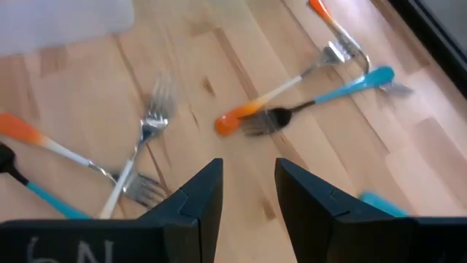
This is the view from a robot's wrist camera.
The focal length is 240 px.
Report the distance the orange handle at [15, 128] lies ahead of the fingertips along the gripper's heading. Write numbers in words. One hundred twenty-five millimetres
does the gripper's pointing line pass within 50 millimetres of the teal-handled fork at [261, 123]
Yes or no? Yes
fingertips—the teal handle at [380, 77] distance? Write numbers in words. Two hundred forty-eight millimetres
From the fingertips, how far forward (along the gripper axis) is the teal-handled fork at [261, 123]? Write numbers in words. One hundred forty-five millimetres
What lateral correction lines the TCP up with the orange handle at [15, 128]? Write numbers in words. Left: two hundred twenty-nine millimetres
